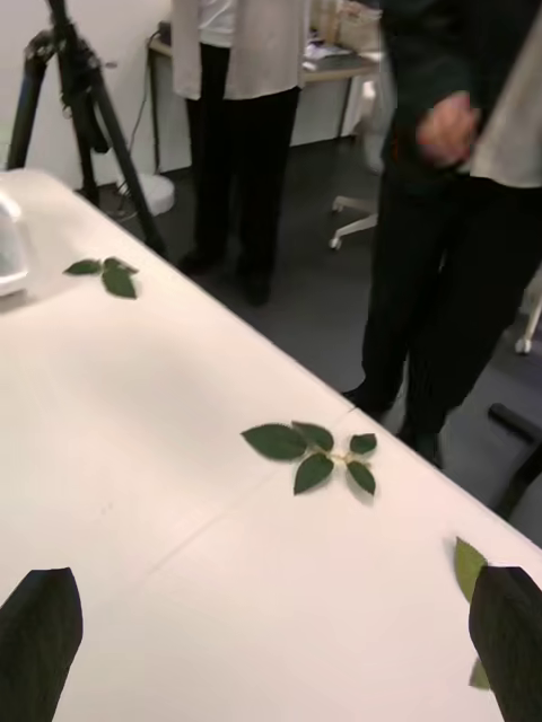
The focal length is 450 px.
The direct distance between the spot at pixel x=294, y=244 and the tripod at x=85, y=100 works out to 144 centimeters.
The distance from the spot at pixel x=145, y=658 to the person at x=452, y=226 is 94 centimeters.
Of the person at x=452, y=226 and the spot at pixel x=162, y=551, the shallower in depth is the spot at pixel x=162, y=551.
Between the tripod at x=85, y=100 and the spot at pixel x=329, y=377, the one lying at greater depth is the spot at pixel x=329, y=377.
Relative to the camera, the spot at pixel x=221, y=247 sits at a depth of 203 centimeters.
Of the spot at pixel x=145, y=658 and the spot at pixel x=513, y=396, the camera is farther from the spot at pixel x=513, y=396.
